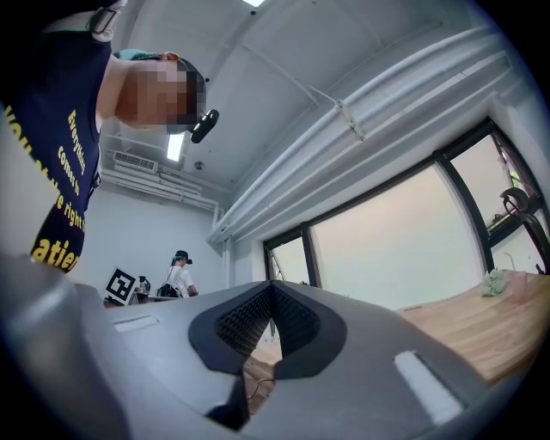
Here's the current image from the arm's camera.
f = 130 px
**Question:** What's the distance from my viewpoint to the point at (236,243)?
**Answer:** roughly 264.0 cm

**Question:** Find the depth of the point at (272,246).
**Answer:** roughly 213.8 cm

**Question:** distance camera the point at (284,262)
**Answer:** roughly 217.0 cm

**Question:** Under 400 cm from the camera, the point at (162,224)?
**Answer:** yes

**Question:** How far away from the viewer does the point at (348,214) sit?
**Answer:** roughly 135.0 cm

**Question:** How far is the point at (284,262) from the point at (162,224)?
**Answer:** roughly 251.9 cm

